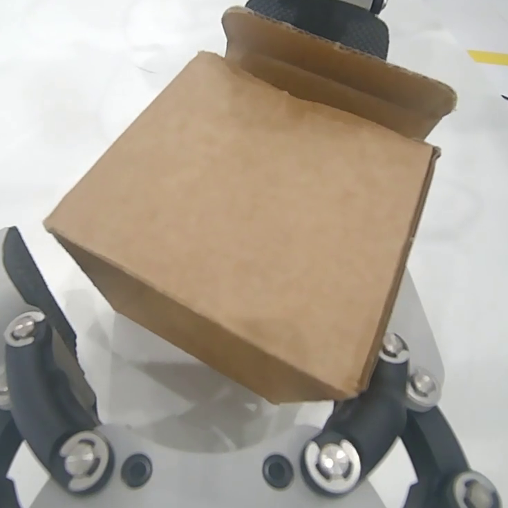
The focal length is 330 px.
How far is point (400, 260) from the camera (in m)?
0.090
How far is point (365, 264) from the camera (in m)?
0.088
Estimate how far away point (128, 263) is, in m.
0.084
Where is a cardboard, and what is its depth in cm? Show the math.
Pixel: (249, 220)
Opposite edges: (109, 149), (405, 261)
Size in pixels = √((405 − 109)² + (261 − 149)²) = 316 px
True size ≈ 9.3 cm
Depth = focal length × true size ÷ size in pixels = 330 × 9.3 ÷ 316 = 9.7 cm
